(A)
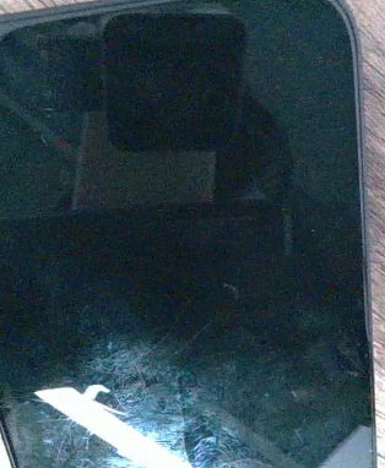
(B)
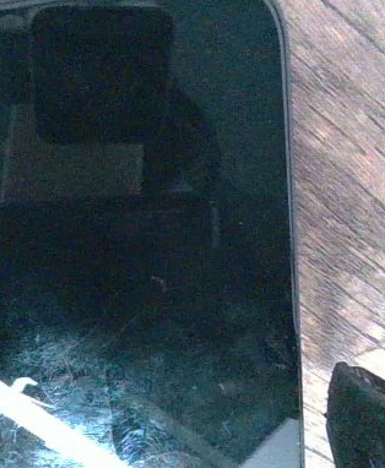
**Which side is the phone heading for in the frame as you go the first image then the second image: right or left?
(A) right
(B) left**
B

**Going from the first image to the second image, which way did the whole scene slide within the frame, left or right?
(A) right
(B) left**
B

